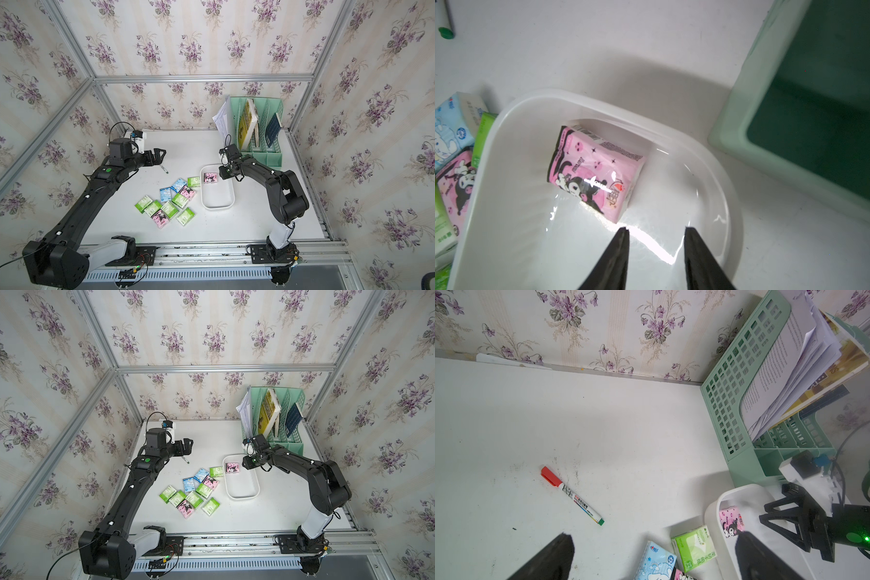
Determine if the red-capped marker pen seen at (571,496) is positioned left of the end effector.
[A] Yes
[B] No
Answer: A
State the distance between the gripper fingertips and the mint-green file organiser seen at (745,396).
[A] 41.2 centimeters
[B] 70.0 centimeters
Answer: A
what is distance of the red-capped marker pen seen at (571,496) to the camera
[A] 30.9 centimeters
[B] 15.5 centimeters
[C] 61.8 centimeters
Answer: A
